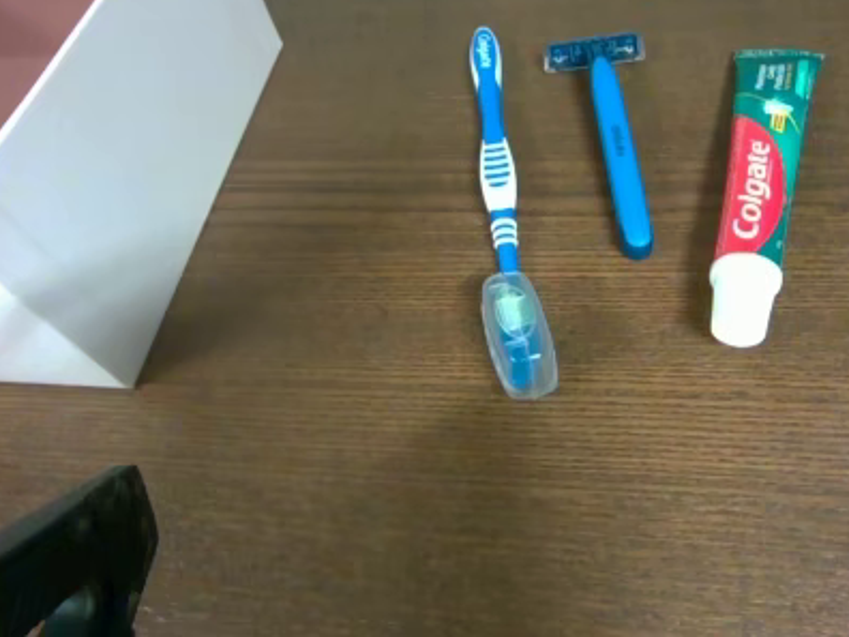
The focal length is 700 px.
Q: If the blue razor at 592,54 were removed, would the number of items to the right of the gripper, from the camera's view, go down?
[a] no
[b] yes
A: b
Q: In a 180-degree rotated copy of this photo, is the gripper to the right of the blue razor at 592,54?
[a] no
[b] yes
A: b
Q: Suppose this picture is shown in an ordinary, unmirrored preview. Does the toothpaste tube at 775,71 appear on the left or right side of the blue toothbrush at 513,312?
[a] left
[b] right
A: b
Q: A tight bounding box around the blue toothbrush at 513,312 must grow to also include the toothpaste tube at 775,71. Which side edge has to be pushed outward, the right or left one?
[a] left
[b] right
A: b
